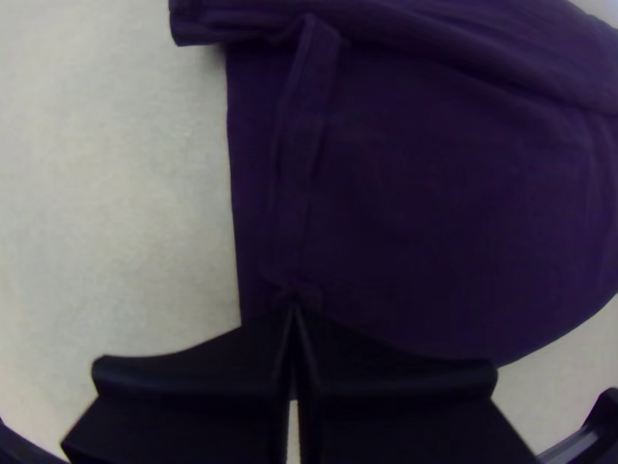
Based on this photo, what's the distance between the spot at (413, 258) and the spot at (417, 126) in cm? Digits only. 6
i need the depth for the spot at (265, 97)
[cm] Digits only. 13
I'm wondering how far the spot at (533, 271) is from the spot at (64, 288). [cm] Digits only. 27
Find the depth of the spot at (68, 140). [cm] Digits only. 12
If you stretched a string from the spot at (392, 291) straight to the spot at (265, 97), how long would it be in cm? Digits only. 11
Depth estimate for the spot at (417, 126), please. [cm] Digits only. 13
The spot at (533, 271) farther than the spot at (64, 288) by in cm? Digits only. 3
Tell me the distance from the camera to the spot at (413, 258). [cm] Digits only. 13
